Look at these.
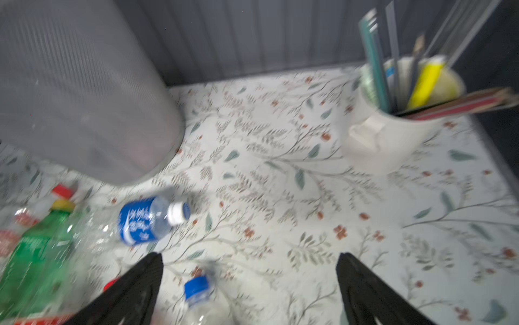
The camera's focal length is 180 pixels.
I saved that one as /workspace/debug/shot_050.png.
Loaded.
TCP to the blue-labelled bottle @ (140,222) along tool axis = 12.6 centimetres.
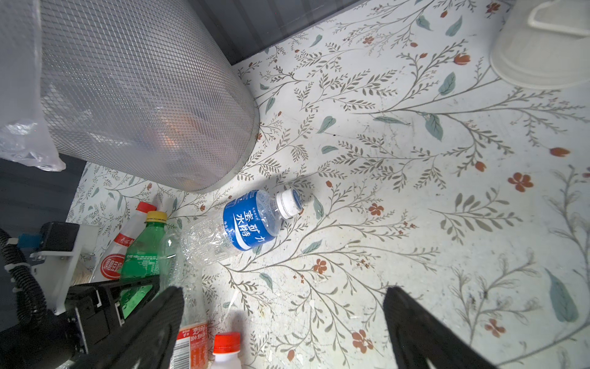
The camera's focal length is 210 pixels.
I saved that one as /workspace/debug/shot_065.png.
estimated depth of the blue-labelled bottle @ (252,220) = 23.7 centimetres.
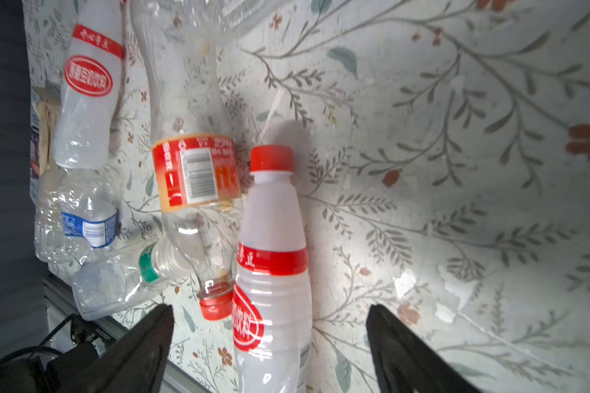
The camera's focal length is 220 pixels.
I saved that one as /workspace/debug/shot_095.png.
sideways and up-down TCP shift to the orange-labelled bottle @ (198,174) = 4.7 centimetres left, then 2.8 centimetres up.
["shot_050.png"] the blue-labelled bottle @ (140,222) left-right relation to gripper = Left.
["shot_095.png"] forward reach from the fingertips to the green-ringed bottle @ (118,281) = 9.9 centimetres.
